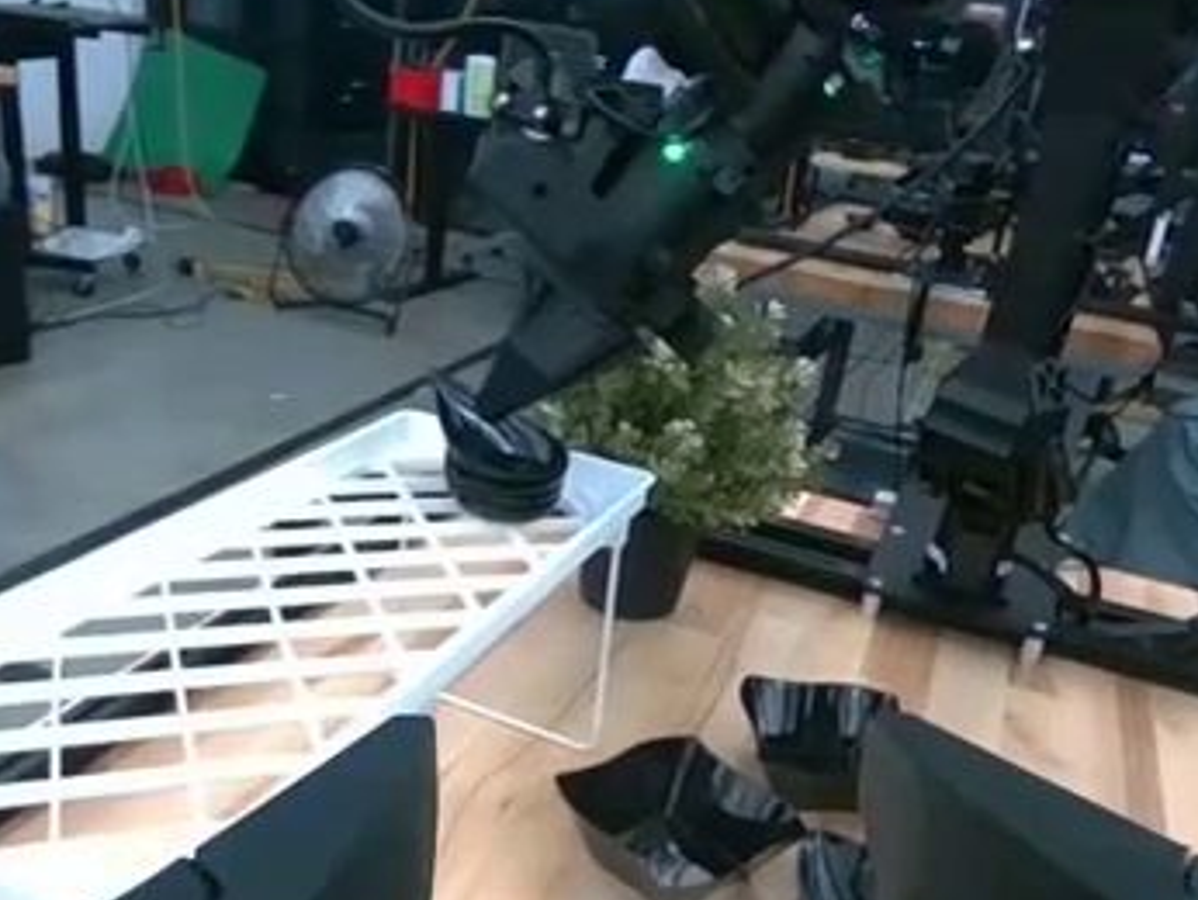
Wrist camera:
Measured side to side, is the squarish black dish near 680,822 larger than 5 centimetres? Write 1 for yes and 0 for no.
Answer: 1
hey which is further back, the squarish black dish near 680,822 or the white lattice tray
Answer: squarish black dish
